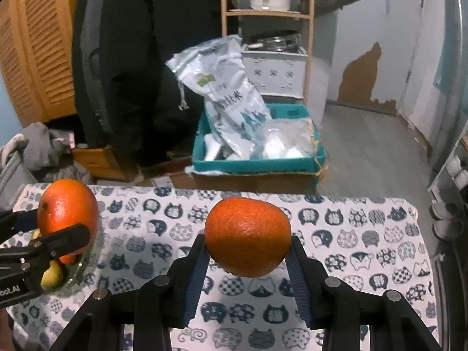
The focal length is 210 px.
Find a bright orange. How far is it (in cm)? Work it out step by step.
Pixel: (247, 233)
Opposite edges: (204, 229), (289, 246)
Apparent size = √((289 - 204)² + (246 - 229)²) = 87 px
Physical size ≈ 4.4 cm
Distance = focal length × physical size / apparent size = 210 × 4.4 / 87 = 10.6 cm
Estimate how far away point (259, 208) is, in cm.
10.5
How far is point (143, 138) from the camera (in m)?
0.634
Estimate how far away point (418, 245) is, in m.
0.303
